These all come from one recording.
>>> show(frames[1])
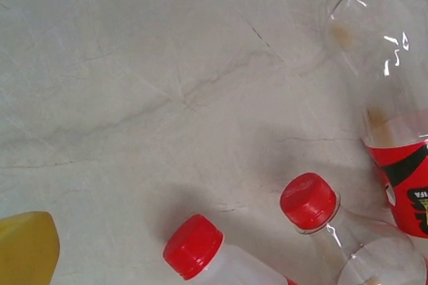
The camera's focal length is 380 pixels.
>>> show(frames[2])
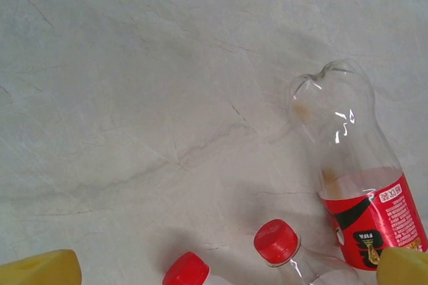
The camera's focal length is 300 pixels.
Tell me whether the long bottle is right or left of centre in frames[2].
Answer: Right
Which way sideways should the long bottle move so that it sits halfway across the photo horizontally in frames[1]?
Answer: Left
